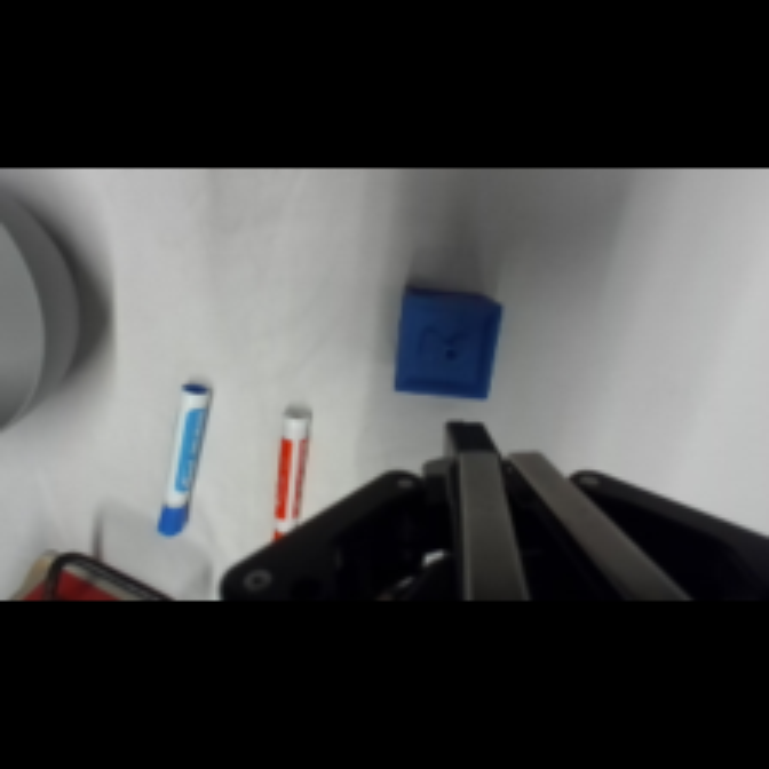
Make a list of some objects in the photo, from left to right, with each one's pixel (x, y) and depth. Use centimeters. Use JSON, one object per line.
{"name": "gray round container", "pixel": [39, 303], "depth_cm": 21.8}
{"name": "blue and white marker", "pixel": [193, 406], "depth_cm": 28.2}
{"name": "red and white marker", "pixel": [293, 458], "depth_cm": 28.7}
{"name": "blue cube", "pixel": [448, 341], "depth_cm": 22.6}

